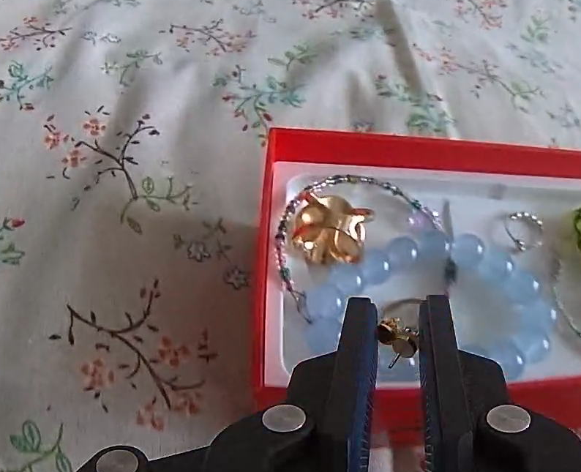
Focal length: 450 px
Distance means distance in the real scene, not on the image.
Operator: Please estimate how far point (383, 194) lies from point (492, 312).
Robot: The Euclidean distance from point (383, 194) to point (492, 312) measures 5.7 centimeters.
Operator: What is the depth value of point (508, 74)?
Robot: In camera coordinates, point (508, 74) has a depth of 30.4 centimeters.
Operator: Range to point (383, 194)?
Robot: Seen from the camera, point (383, 194) lies at a depth of 19.1 centimeters.
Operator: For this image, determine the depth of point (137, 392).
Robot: Point (137, 392) appears at a camera distance of 17.1 centimeters.
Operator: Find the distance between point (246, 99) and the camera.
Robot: The photo places point (246, 99) at a depth of 25.8 centimeters.
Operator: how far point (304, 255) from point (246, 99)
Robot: The direct distance between point (304, 255) and point (246, 99) works out to 11.7 centimeters.
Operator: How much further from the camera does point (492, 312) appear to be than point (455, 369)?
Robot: The extra depth of point (492, 312) over point (455, 369) is 7.4 centimeters.
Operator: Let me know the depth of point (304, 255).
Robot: In this image, the depth of point (304, 255) is roughly 17.0 centimeters.
